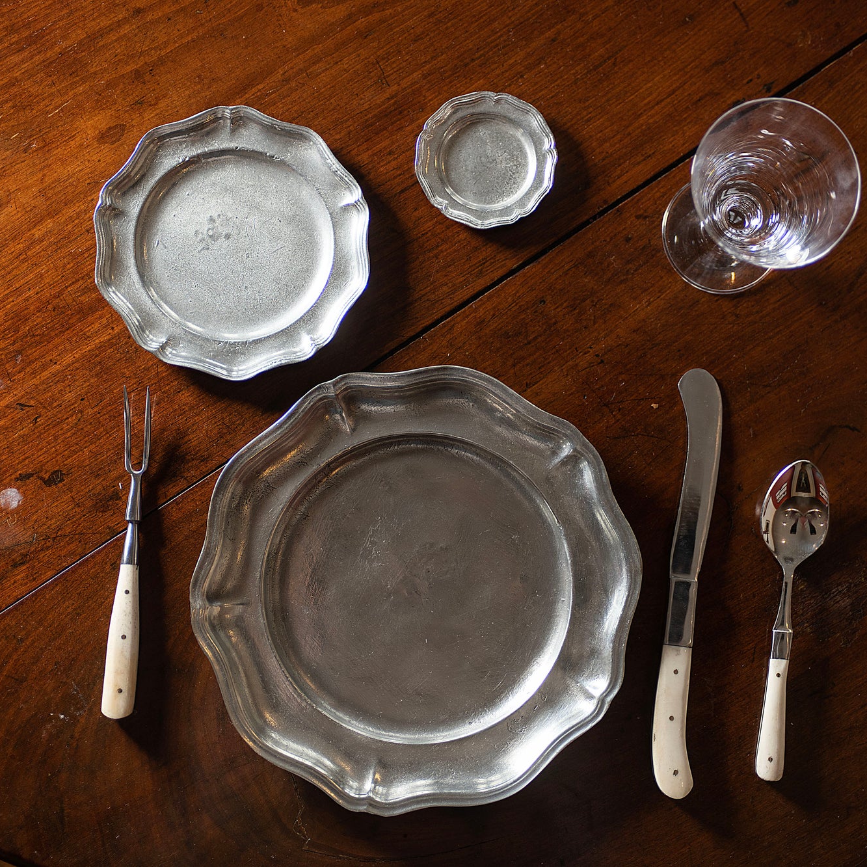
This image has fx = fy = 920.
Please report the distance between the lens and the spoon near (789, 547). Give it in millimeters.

540 millimeters

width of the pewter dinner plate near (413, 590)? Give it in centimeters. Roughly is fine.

26 centimeters

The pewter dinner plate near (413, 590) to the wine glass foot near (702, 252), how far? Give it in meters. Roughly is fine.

0.27 meters

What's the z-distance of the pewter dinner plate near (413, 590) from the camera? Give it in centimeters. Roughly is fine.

54 centimeters

